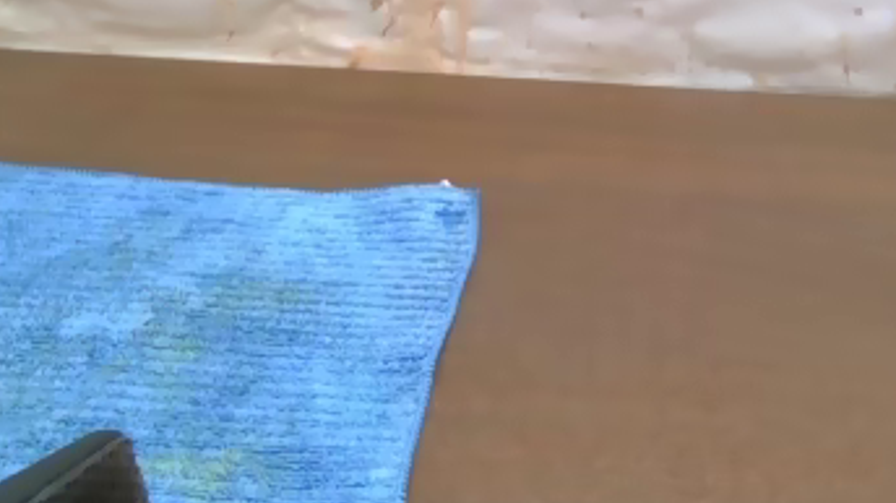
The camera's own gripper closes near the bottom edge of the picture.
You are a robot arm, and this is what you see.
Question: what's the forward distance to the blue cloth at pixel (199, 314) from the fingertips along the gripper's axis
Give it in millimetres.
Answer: 230

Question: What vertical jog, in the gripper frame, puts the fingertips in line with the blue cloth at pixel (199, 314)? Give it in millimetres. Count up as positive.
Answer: -154

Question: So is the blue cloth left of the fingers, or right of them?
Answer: left

